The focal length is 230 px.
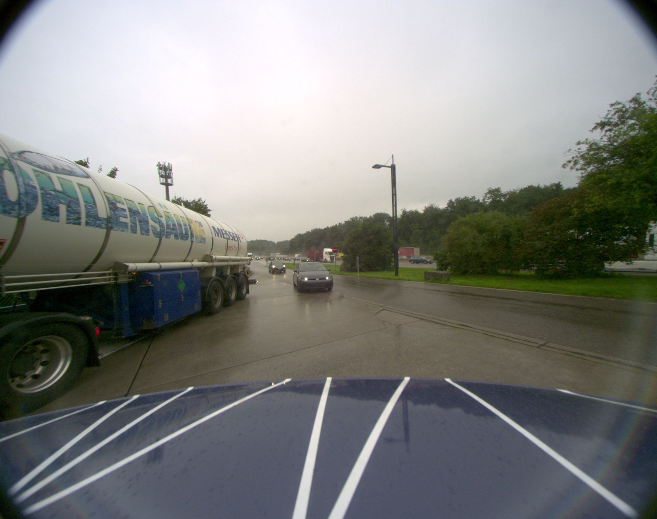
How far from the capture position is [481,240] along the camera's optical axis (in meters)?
13.3

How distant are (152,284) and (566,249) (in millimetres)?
17221

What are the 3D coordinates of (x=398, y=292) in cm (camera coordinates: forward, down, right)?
(1055, 140, 312)

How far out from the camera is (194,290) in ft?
19.7

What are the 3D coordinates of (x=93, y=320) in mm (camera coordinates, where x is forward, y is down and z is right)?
(4379, 1109, -4475)

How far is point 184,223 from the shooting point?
19.9ft

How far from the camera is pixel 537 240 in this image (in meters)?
11.7

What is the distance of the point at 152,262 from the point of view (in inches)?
191

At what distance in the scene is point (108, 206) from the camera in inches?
151

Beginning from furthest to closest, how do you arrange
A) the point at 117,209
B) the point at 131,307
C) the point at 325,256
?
the point at 325,256 → the point at 131,307 → the point at 117,209

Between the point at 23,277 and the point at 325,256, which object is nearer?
the point at 23,277

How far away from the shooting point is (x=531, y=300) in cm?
773

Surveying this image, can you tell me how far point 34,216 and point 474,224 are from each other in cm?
1755

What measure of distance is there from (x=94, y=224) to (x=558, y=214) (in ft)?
54.6

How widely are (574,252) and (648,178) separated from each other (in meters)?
3.79

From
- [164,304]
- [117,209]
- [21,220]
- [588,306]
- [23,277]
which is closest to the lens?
[21,220]

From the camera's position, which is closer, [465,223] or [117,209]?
[117,209]

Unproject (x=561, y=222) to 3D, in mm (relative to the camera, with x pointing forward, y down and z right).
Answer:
(11353, -1922, 11410)

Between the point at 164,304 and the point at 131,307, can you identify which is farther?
the point at 164,304

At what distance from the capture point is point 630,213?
8.15 m

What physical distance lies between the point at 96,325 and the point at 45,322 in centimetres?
85

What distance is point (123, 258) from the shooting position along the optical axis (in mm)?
4096

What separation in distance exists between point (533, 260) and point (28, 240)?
17994mm
